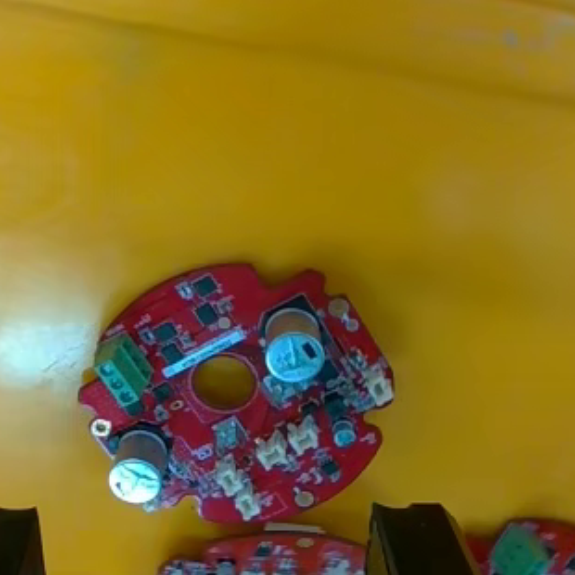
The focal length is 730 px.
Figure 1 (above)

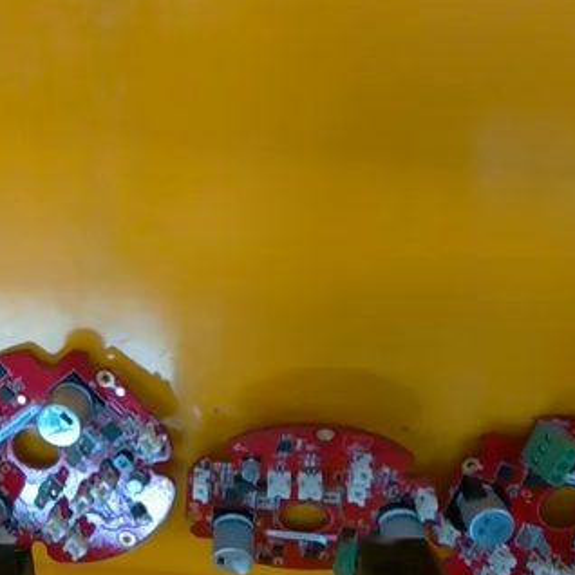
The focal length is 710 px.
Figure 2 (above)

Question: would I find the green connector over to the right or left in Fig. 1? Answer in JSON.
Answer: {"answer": "left"}

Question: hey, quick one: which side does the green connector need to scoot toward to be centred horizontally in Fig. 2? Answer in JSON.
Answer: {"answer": "left"}

